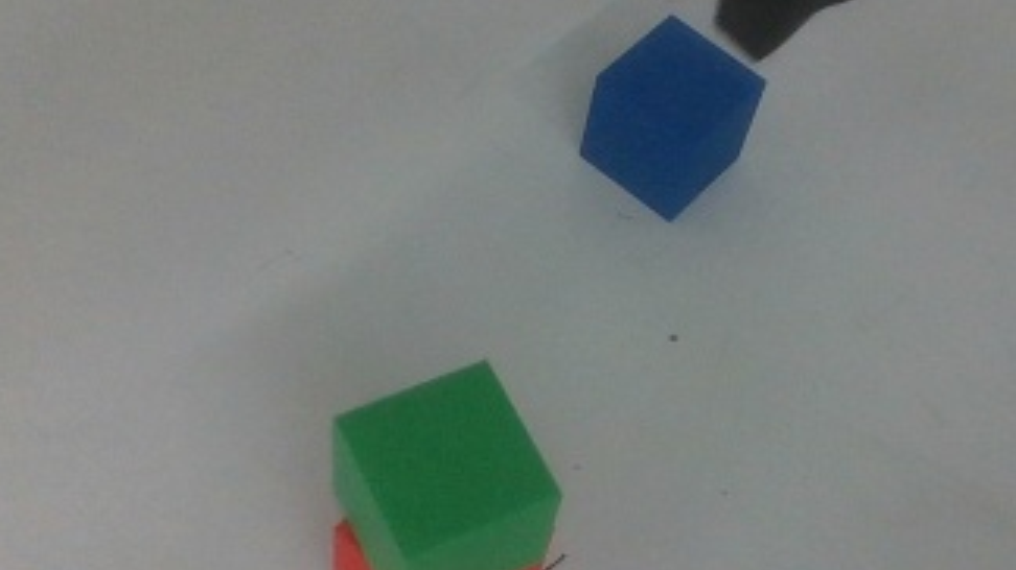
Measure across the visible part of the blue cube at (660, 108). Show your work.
Real size ≈ 6.8 cm
Edge pixels: (605, 67), (730, 161)
Apparent size = √((730 − 605)² + (161 − 67)²) = 156 px
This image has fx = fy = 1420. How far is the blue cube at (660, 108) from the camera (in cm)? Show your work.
Distance from the camera = focal length × real size ÷ apparent size = 1420 × 6.8 ÷ 156 = 61.9 cm
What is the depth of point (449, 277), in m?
0.59
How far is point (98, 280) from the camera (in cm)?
56.8
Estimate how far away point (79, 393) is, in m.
0.54
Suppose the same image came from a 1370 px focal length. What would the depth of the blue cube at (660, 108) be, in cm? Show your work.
Distance from the camera = focal length × real size ÷ apparent size = 1370 × 6.8 ÷ 156 = 59.7 cm
